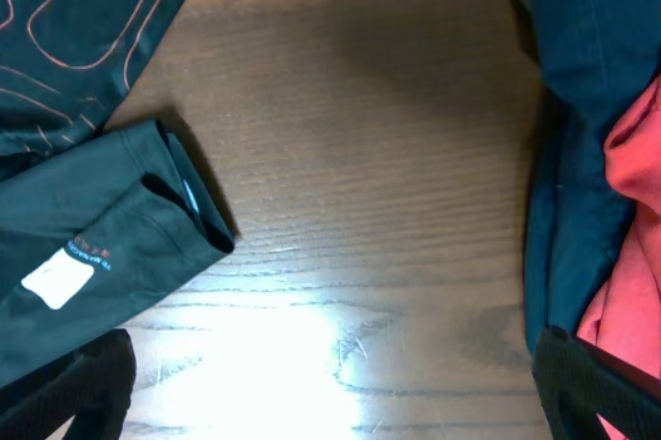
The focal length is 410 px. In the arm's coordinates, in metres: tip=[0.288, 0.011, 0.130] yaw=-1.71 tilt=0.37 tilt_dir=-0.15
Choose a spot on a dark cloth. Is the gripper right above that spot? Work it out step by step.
Dark cloth: pixel (602, 28)
Spot straight below the gripper: (329, 258)
Error right in the picture ~ 0.120 m
Error up in the picture ~ 0.114 m
Picture right, in the arm's axes = (cos(yaw), sin(yaw)) = (cos(-1.71), sin(-1.71)) = (-0.139, -0.990)
Picture up, in the arm's axes = (-sin(yaw), cos(yaw)) = (0.990, -0.139)
Move = error right * picture right + error up * picture up = 0.120 * (-0.139, -0.990) + 0.114 * (0.990, -0.139) = (0.096, -0.135) m
Target = tip + move = (0.288, 0.011) + (0.096, -0.135) = (0.384, -0.124) m
Length of the move = sqrt(0.096**2 + (-0.135)**2) = 0.166 m
Lined up (within 0.02 m)? 0.166 >= 0.02, so no
